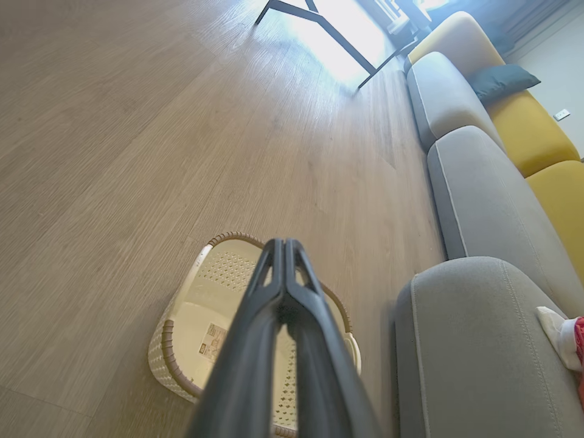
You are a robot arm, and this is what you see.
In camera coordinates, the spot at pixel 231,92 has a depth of 90.5 cm.
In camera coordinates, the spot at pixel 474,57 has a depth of 249.9 cm.
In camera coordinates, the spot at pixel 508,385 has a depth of 52.3 cm.
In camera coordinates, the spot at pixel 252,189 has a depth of 76.9 cm.
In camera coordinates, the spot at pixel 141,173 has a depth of 59.5 cm.
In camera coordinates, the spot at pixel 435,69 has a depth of 224.0 cm.
